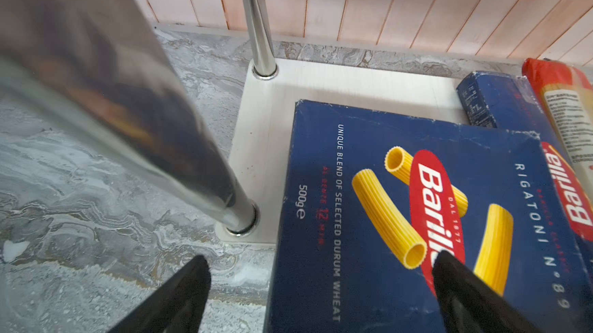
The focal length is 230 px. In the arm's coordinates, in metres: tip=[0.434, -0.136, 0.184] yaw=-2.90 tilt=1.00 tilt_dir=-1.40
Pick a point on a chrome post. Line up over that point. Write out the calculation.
Chrome post: pixel (106, 83)
Where the gripper would land: (310, 271)
Gap right in the picture ≈ -0.055 m
Gap up in the picture ≈ 0.032 m
Picture right, in the arm's axes = (cos(yaw), sin(yaw)) = (cos(-2.90), sin(-2.90)) = (-0.971, -0.239)
Picture up, in the arm's axes = (-sin(yaw), cos(yaw)) = (0.239, -0.971)
Move = gap right × picture right + gap up × picture up = -0.055 × (-0.971, -0.239) + 0.032 × (0.239, -0.971) = (0.061, -0.018) m
Target = tip + move = (0.434, -0.136) + (0.061, -0.018) = (0.495, -0.154) m
Length of the move = √(0.061² + (-0.018)²) = 0.064 m
Lined up before moving (within 0.02 m)? 0.064 ≥ 0.02, so no
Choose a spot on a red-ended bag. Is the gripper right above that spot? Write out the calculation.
Red-ended bag: pixel (574, 122)
Where the gripper would land: (310, 271)
Gap right in the picture ≈ 0.303 m
Gap up in the picture ≈ 0.139 m
Picture right, in the arm's axes = (cos(yaw), sin(yaw)) = (cos(-2.90), sin(-2.90)) = (-0.971, -0.239)
Picture up, in the arm's axes = (-sin(yaw), cos(yaw)) = (0.239, -0.971)
Move = gap right × picture right + gap up × picture up = 0.303 × (-0.971, -0.239) + 0.139 × (0.239, -0.971) = (-0.261, -0.207) m
Target = tip + move = (0.434, -0.136) + (-0.261, -0.207) = (0.173, -0.343) m
Length of the move = √((-0.261)² + (-0.207)²) = 0.333 m
Lined up (within 0.02 m)? 0.333 ≥ 0.02, so no
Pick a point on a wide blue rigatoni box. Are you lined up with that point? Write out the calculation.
Wide blue rigatoni box: pixel (389, 143)
Where the gripper would land: (310, 271)
Gap right in the picture ≈ 0.056 m
Gap up in the picture ≈ 0.076 m
Picture right, in the arm's axes = (cos(yaw), sin(yaw)) = (cos(-2.90), sin(-2.90)) = (-0.971, -0.239)
Picture up, in the arm's axes = (-sin(yaw), cos(yaw)) = (0.239, -0.971)
Move = gap right × picture right + gap up × picture up = 0.056 × (-0.971, -0.239) + 0.076 × (0.239, -0.971) = (-0.036, -0.087) m
Target = tip + move = (0.434, -0.136) + (-0.036, -0.087) = (0.398, -0.223) m
Length of the move = √((-0.036)² + (-0.087)²) = 0.094 m
Lined up (within 0.02 m)? 0.094 ≥ 0.02, so no
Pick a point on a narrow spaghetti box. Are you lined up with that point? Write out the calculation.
Narrow spaghetti box: pixel (496, 101)
Where the gripper would land: (310, 271)
Gap right in the picture ≈ 0.203 m
Gap up in the picture ≈ 0.151 m
Picture right, in the arm's axes = (cos(yaw), sin(yaw)) = (cos(-2.90), sin(-2.90)) = (-0.971, -0.239)
Picture up, in the arm's axes = (-sin(yaw), cos(yaw)) = (0.239, -0.971)
Move = gap right × picture right + gap up × picture up = 0.203 × (-0.971, -0.239) + 0.151 × (0.239, -0.971) = (-0.161, -0.195) m
Target = tip + move = (0.434, -0.136) + (-0.161, -0.195) = (0.273, -0.331) m
Length of the move = √((-0.161)² + (-0.195)²) = 0.253 m
Lined up (within 0.02 m)? 0.253 ≥ 0.02, so no
